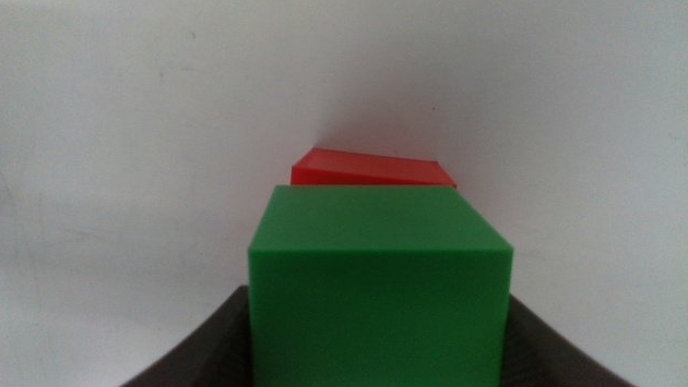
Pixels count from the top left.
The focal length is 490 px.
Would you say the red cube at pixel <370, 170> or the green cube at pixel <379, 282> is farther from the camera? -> the red cube
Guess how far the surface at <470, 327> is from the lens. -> approx. 0.10 meters
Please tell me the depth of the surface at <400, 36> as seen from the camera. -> approx. 0.18 meters
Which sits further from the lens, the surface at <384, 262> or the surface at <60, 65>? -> the surface at <60, 65>
